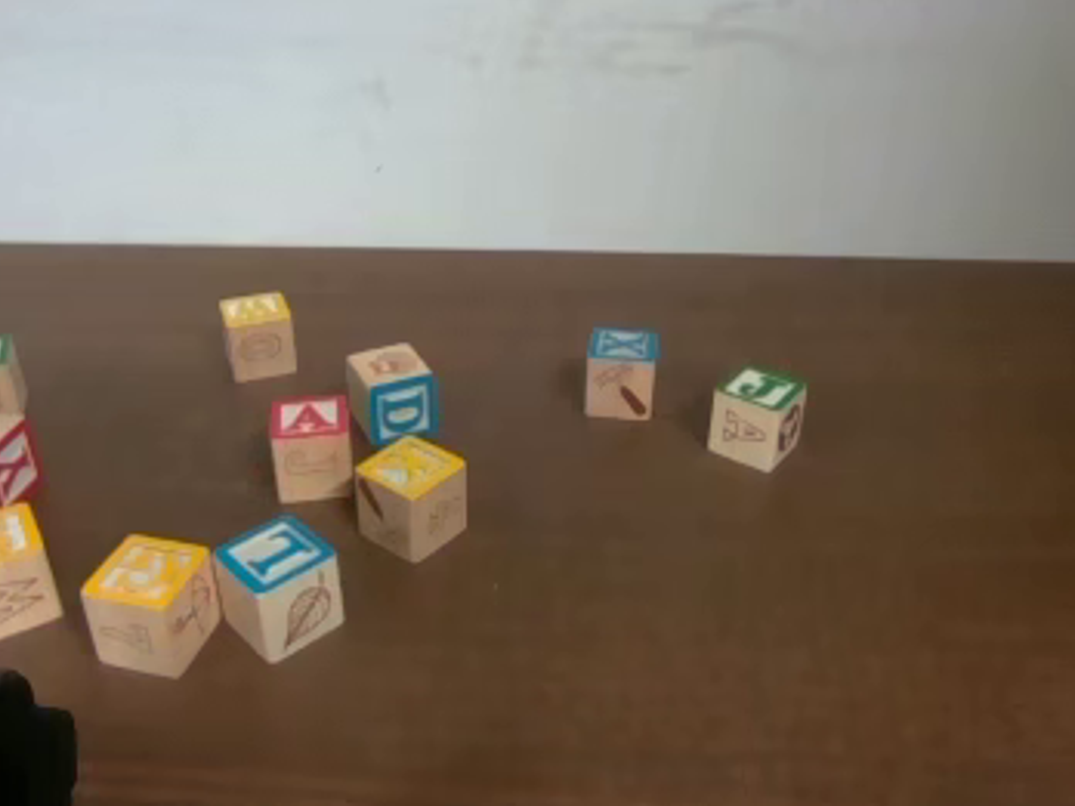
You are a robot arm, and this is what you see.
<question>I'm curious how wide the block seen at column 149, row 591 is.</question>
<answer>That'd be about 44 mm.</answer>
